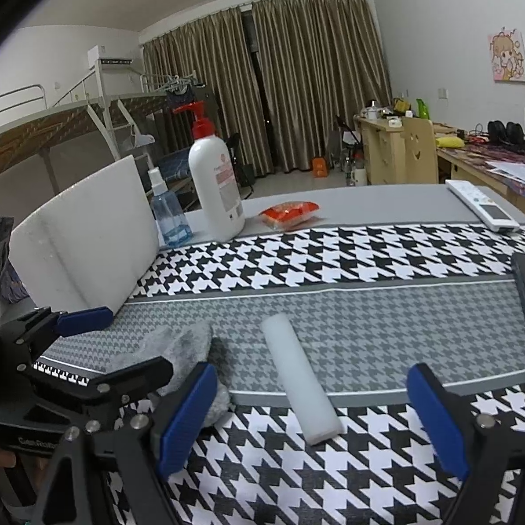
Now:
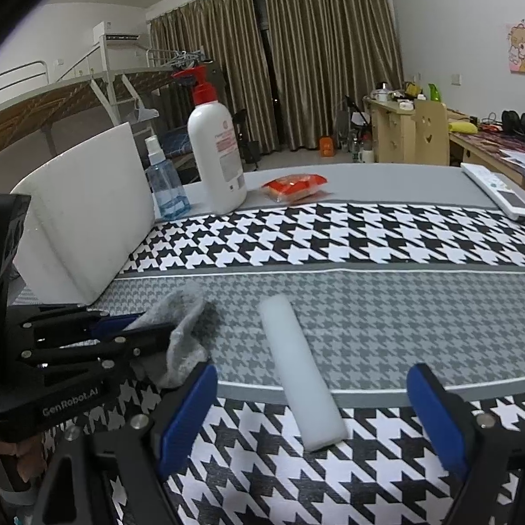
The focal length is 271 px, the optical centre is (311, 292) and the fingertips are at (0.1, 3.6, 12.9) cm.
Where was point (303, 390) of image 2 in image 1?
[303, 393]
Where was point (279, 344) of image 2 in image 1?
[281, 356]
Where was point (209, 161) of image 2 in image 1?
[209, 192]
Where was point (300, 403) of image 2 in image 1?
[300, 405]
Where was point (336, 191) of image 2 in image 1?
[327, 216]
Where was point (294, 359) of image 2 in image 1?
[294, 368]
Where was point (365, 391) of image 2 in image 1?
[356, 393]
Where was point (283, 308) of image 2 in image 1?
[283, 325]
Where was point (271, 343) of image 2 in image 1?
[274, 356]
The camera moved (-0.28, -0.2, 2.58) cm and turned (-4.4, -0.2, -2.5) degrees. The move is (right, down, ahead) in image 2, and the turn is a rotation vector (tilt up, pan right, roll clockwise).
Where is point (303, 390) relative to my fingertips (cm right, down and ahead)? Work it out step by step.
Same point in image 1: (303, 393)
Lens distortion: small
Corrected for the turn = (303, 393) rotated by (4.4, 0.2, 2.5) degrees = (300, 370)
Shift in y = 370 - 390 = -20 px
Pixels from centre = 370 - 292 = 78 px
Depth = (focal length × move down - pixels from centre × move ahead) / shift = (271 × (-0.2) - 78 × 2.58) / (-20) = (-54.2 - 201.24) / (-20) = -255.44 / (-20) = 12.8 cm
Right of the camera ≈ -0.4 cm
Down from the camera ≈ 4.8 cm
Offset = (right, down, depth) - fingertips = (-0.4, 4.8, 12.8) - (0.1, 3.6, 12.9) = (-0.5, 1.2, -0.1) cm
Between the fingers? maybe
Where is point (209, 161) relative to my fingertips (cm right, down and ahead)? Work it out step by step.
Same point in image 1: (209, 192)
Lens distortion: too large to triangulate
Depth ≈ 26.8 cm
Right of the camera ≈ -11.7 cm
Down from the camera ≈ -15.1 cm
Offset = (right, down, depth) - fingertips = (-11.7, -15.1, 26.8) - (0.1, 3.6, 12.9) = (-11.8, -18.7, 13.9) cm
Between the fingers? no
